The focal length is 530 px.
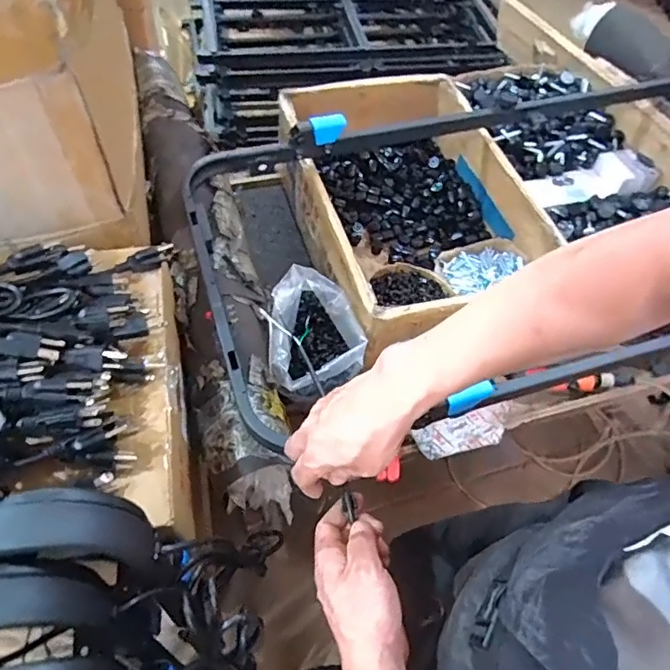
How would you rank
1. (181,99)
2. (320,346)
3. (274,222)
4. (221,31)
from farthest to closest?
(221,31) > (274,222) > (181,99) > (320,346)

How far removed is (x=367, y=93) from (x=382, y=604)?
88.4 centimetres

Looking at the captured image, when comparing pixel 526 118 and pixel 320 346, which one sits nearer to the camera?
pixel 320 346

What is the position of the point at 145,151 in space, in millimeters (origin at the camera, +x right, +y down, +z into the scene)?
(-316, -305, 864)

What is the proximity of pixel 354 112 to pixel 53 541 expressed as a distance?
92.5cm

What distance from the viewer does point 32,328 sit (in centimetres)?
48.4

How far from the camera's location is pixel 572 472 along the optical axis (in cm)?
152.1

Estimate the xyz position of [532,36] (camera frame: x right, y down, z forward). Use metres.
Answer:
(0.458, -0.693, 1.244)

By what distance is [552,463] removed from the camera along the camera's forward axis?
1.533 m

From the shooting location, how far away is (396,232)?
1.006 metres

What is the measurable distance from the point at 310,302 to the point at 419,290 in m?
0.188

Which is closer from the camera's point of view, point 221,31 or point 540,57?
point 540,57

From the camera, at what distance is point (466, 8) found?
211.6 cm

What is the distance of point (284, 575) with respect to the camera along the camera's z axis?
1288 mm

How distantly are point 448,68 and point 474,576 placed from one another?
175.4cm

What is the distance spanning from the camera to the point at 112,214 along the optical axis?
618 millimetres

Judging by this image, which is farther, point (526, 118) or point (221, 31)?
point (221, 31)

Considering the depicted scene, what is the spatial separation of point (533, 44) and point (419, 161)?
480 millimetres

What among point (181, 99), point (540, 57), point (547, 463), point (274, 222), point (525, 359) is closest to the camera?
point (525, 359)

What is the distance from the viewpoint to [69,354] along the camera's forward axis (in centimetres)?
49.4

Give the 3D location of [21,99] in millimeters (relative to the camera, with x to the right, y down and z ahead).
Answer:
(-292, -220, 477)

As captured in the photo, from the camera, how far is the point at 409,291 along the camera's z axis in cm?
85.9

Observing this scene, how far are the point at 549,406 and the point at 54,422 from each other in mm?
750
